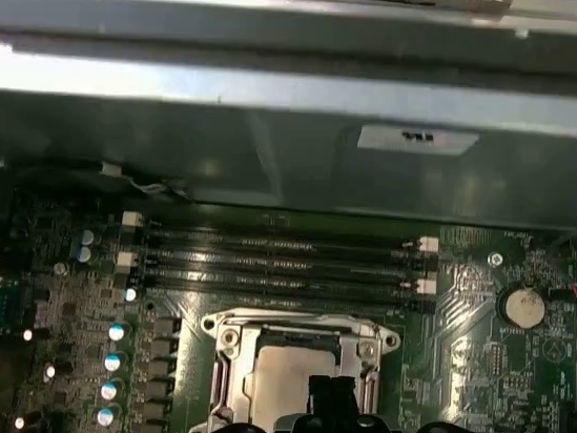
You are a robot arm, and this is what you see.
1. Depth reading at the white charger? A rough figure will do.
Not in frame.
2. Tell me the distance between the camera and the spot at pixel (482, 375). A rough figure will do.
Approximately 20 cm.
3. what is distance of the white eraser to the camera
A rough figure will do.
No white eraser in view.
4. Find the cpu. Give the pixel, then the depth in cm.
(287, 377), 20 cm
